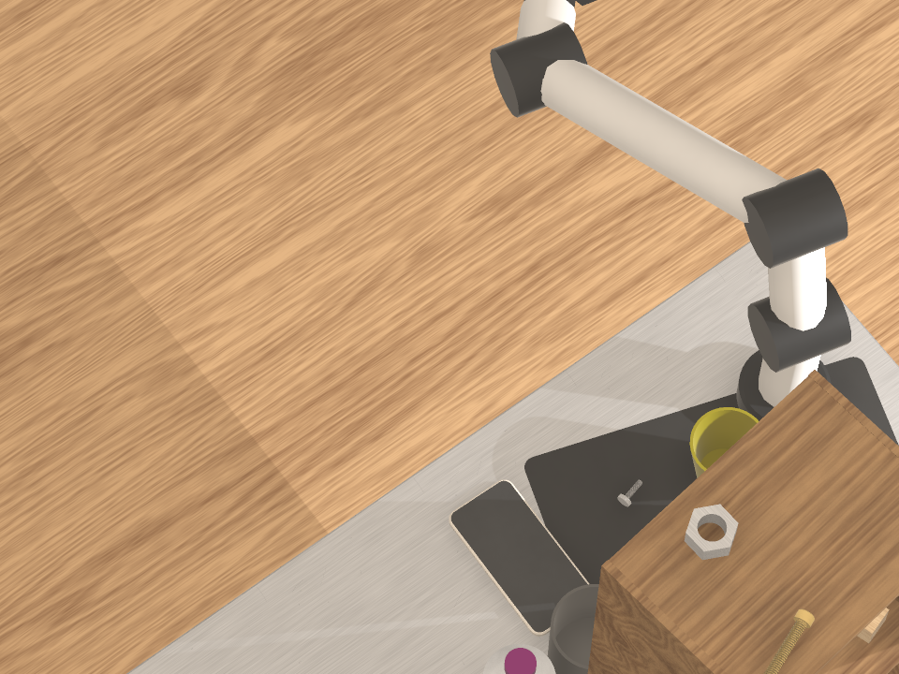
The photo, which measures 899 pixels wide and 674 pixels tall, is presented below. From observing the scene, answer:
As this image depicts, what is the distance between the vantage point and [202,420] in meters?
4.328

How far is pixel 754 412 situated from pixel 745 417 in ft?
0.150

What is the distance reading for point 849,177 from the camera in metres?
4.461

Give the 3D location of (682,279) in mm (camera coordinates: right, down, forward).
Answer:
(279, -69, 4405)

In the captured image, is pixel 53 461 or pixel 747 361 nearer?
pixel 747 361

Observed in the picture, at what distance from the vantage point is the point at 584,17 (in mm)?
4548

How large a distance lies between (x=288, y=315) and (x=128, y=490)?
0.289 meters

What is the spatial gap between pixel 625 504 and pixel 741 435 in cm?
13.3

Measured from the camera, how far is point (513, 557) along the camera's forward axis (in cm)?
361.2

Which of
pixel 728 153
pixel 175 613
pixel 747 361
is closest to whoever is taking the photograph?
pixel 728 153

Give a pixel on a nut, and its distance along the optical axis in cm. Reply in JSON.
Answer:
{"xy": [713, 517], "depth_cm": 303.6}

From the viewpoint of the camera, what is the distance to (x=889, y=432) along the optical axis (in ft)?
12.064

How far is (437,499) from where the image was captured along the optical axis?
3646mm

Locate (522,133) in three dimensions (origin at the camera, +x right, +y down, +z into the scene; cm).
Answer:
(8.9, -24.9, 448.3)

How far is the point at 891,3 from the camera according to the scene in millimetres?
4558

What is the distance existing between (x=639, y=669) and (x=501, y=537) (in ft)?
1.596

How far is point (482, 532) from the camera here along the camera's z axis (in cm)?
362.3

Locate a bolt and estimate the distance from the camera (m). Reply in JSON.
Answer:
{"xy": [629, 493], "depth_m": 3.639}

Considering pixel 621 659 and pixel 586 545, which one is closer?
pixel 621 659
